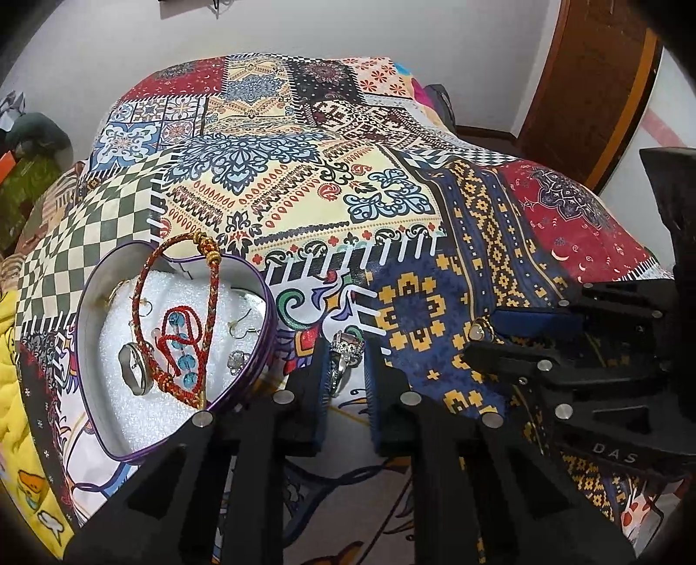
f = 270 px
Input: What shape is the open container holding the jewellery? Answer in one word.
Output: Heart
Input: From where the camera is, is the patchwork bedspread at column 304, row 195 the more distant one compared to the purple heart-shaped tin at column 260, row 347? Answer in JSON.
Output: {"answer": true}
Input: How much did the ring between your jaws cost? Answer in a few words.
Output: I can't tell from the photo.
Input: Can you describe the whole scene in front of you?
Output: I see a bed covered with a colourful patchwork-patterned cloth, with an open container of jewellery on it. A black gripper is holding a silver ring with a stone near the container, and another black gripper is on the right. Behind the bed are a pale wall and a brown door.
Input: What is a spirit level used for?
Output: It is used to check whether a surface is perfectly horizontal or vertical.
